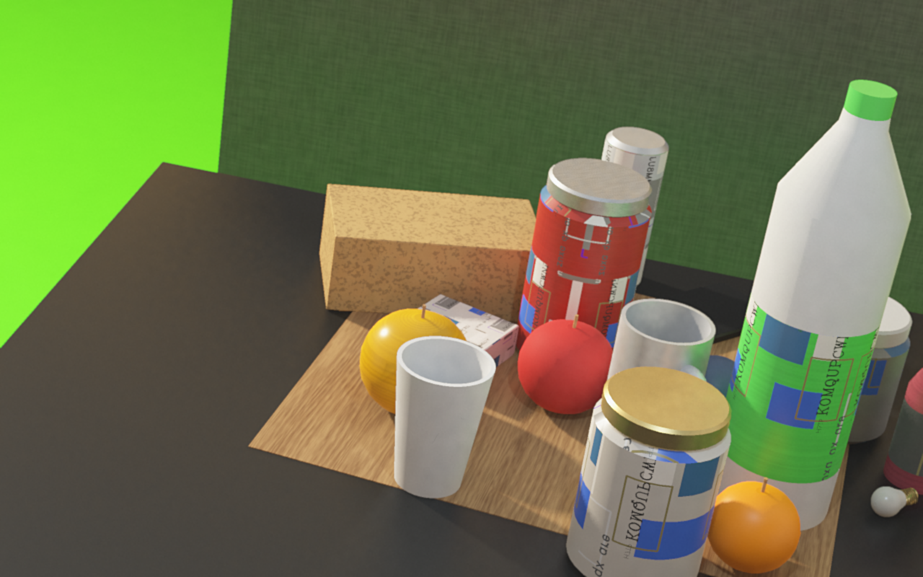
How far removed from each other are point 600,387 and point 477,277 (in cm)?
17.3

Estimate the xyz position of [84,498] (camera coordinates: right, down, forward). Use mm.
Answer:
(-243, 135, 1139)

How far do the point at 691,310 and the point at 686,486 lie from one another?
8.11 inches

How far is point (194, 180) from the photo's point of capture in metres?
1.599

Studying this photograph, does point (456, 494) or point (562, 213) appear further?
point (562, 213)

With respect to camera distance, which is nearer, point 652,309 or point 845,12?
point 652,309

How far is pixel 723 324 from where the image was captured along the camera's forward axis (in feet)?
4.833

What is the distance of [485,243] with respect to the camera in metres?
1.412

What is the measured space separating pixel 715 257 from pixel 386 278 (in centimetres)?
54.6

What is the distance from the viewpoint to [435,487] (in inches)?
46.85

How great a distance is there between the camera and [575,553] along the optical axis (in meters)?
1.136

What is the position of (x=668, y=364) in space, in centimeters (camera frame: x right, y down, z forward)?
(14.3, 5.2, 121.4)

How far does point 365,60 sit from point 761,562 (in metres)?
0.840

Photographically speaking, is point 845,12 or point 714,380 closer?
point 714,380

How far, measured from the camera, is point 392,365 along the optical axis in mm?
1242

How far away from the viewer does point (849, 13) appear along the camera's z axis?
1.711 metres

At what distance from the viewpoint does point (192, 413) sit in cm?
124.8

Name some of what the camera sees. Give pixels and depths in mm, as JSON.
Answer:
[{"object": "cup", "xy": [438, 412], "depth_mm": 1155}, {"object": "bulb", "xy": [892, 500], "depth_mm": 1245}]
